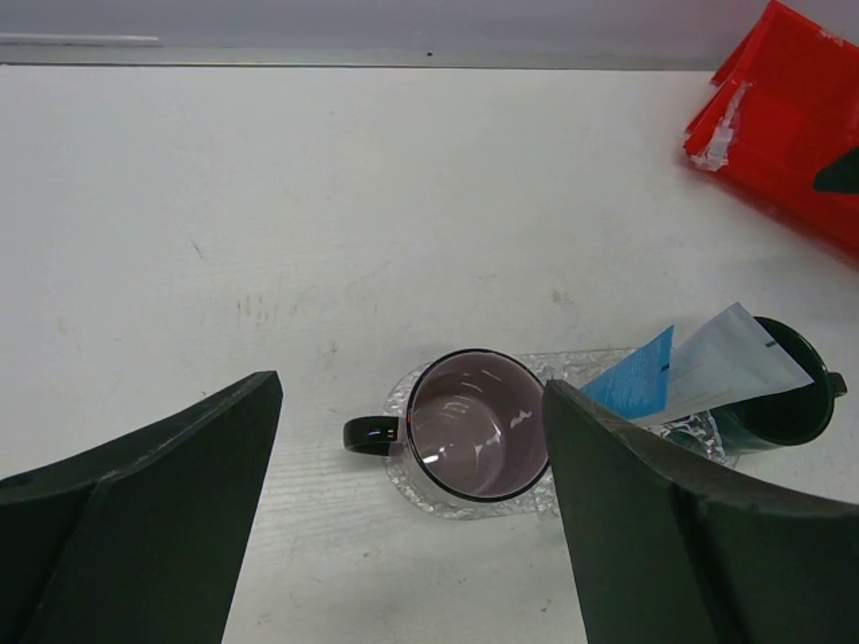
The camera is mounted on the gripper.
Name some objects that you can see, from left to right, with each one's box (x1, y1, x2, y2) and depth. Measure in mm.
1. black mug: [344, 349, 548, 507]; 378 mm
2. clear plastic tray: [383, 349, 730, 519]; 330 mm
3. blue paper packet: [581, 326, 674, 420]; 279 mm
4. white paper packet: [635, 303, 812, 427]; 270 mm
5. red plastic bag: [685, 1, 859, 256]; 569 mm
6. dark green mug: [711, 317, 847, 455]; 360 mm

